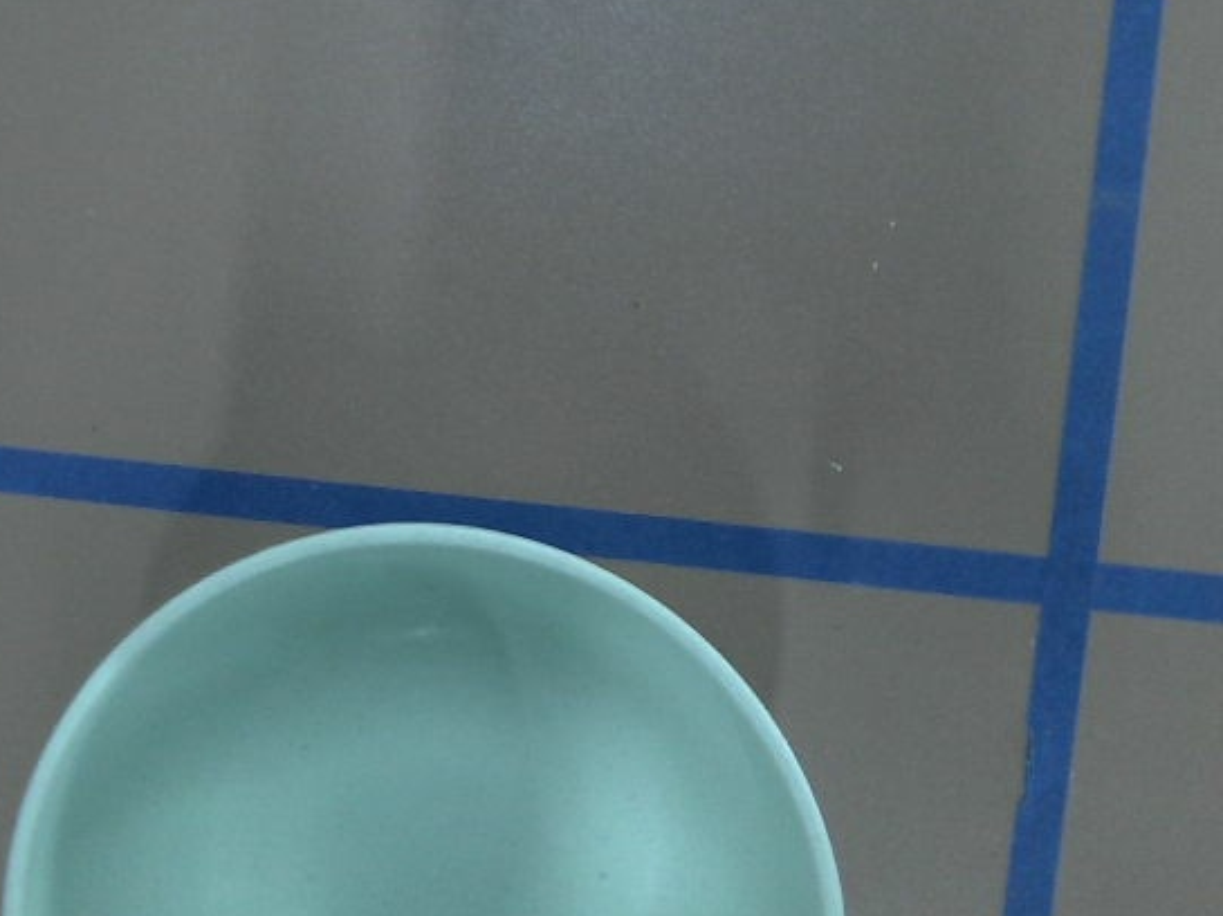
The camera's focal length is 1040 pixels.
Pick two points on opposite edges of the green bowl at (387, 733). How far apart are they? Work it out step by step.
Physical size ≈ 11.5 cm
Opposite edges: (57, 731), (777, 731)
Size in pixels = 777 − 57 = 720 px
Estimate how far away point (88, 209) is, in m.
0.223
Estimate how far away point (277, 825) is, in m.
0.211
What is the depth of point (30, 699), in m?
0.226
